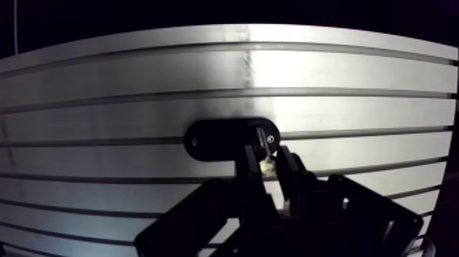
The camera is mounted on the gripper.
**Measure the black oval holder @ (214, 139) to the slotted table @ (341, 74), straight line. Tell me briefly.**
The black oval holder @ (214, 139) and the slotted table @ (341, 74) sit about 162 millimeters from each other.

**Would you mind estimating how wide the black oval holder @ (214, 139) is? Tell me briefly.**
In reality, the black oval holder @ (214, 139) is 45 millimeters wide.

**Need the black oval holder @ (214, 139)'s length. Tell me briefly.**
In real life, the black oval holder @ (214, 139) is about 105 millimeters long.

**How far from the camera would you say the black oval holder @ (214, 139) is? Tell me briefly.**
The camera sees the black oval holder @ (214, 139) at a depth of 280 millimeters.

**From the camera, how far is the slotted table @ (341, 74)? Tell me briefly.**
The z-distance from the camera to the slotted table @ (341, 74) is 271 millimeters.

